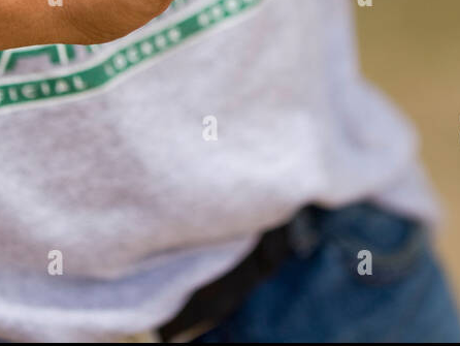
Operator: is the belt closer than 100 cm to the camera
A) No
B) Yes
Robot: B) Yes
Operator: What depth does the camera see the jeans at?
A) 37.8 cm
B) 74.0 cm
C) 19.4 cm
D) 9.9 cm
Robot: B) 74.0 cm
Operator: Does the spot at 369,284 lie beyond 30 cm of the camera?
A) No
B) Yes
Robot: B) Yes
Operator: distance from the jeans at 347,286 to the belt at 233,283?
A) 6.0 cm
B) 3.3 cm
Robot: A) 6.0 cm
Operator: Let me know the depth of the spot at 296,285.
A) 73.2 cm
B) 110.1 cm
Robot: A) 73.2 cm
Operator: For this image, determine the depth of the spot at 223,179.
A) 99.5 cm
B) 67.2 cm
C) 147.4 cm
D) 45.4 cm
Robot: B) 67.2 cm
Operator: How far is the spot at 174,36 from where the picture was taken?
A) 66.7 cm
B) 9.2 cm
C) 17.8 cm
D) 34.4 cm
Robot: A) 66.7 cm
